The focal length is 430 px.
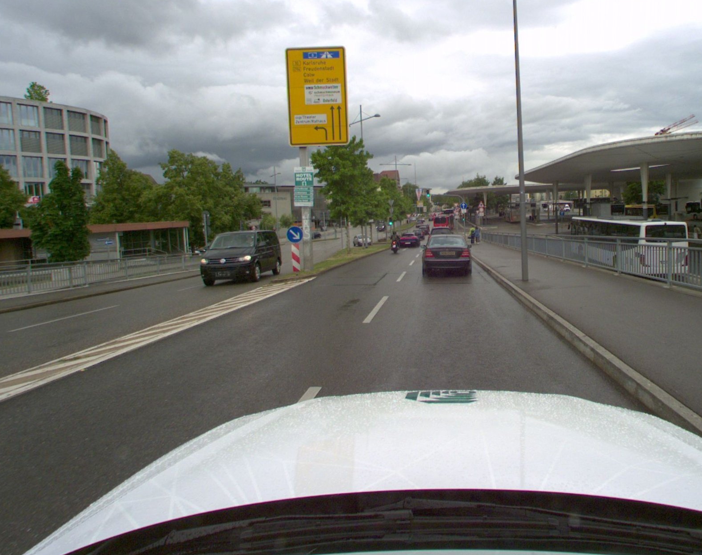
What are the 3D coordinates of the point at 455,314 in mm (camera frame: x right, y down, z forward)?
(1907, 668, 7637)

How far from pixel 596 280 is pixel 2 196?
5022 cm

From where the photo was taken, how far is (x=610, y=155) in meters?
24.7

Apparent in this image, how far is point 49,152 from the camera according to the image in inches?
2816

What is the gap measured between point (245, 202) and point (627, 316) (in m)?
52.8

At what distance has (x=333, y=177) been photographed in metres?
26.1

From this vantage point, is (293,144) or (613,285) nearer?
(613,285)

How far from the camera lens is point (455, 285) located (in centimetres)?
1167

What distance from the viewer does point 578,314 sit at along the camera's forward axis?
6.14 meters

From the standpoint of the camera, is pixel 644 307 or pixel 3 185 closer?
pixel 644 307

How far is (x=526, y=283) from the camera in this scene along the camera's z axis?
1013cm

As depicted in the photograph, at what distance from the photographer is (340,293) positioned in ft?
37.0

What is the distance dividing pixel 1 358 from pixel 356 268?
12129 mm

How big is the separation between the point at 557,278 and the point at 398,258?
44.0ft

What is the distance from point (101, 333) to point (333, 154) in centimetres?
2008

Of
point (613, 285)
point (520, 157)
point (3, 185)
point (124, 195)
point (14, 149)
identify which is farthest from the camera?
point (14, 149)

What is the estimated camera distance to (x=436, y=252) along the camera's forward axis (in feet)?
44.6

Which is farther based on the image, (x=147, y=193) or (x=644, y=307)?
(x=147, y=193)

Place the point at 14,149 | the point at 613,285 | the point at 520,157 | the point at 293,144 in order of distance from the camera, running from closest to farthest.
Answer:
the point at 613,285 → the point at 520,157 → the point at 293,144 → the point at 14,149

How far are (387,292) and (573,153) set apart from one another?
2396 centimetres

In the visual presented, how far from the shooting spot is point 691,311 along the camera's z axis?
220 inches

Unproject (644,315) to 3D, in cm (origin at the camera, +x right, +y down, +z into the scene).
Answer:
(429, 58, 571)

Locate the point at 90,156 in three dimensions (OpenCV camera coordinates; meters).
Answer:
(-39.96, -19.38, 75.75)
